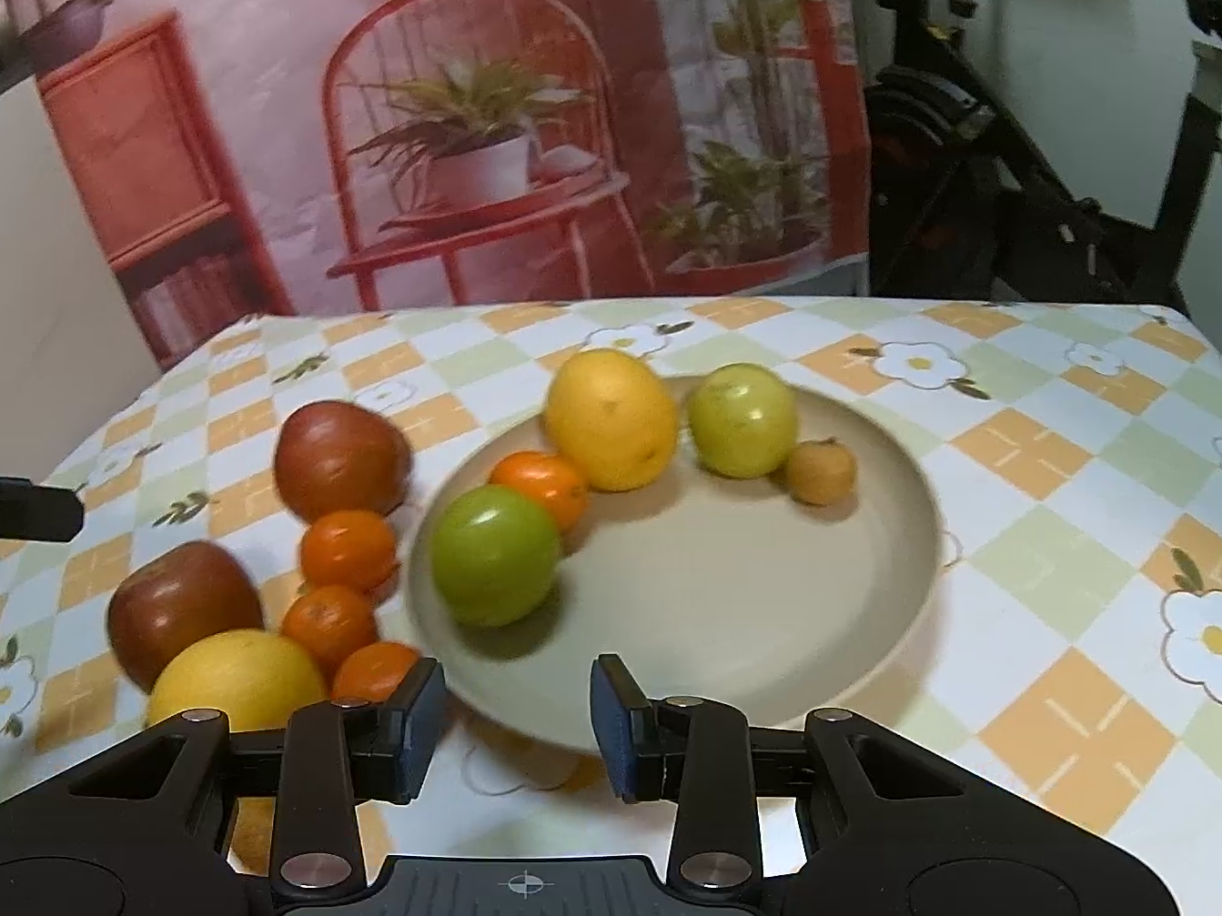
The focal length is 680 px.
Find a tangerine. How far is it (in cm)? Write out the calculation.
Pixel: (542, 488)
Edge pixels: (506, 456), (585, 512)
Span in the image = √((585 - 506)² + (512 - 456)²) = 97 px
Real span ≈ 3.8 cm
Depth = focal length × real span / span in the image = 680 × 3.8 / 97 = 26.6 cm
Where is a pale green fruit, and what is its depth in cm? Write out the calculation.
Pixel: (742, 420)
Edge pixels: (734, 363), (753, 478)
Span in the image = √((753 - 734)² + (478 - 363)²) = 117 px
Real span ≈ 4.8 cm
Depth = focal length × real span / span in the image = 680 × 4.8 / 117 = 27.9 cm
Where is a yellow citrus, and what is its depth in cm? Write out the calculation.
Pixel: (611, 420)
Edge pixels: (560, 368), (663, 471)
Span in the image = √((663 - 560)² + (471 - 368)²) = 146 px
Real span ≈ 6.0 cm
Depth = focal length × real span / span in the image = 680 × 6.0 / 146 = 27.9 cm
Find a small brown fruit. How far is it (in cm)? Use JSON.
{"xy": [820, 472], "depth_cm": 23.9}
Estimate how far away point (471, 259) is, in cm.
93.1
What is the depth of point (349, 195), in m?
0.826
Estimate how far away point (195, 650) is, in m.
0.201
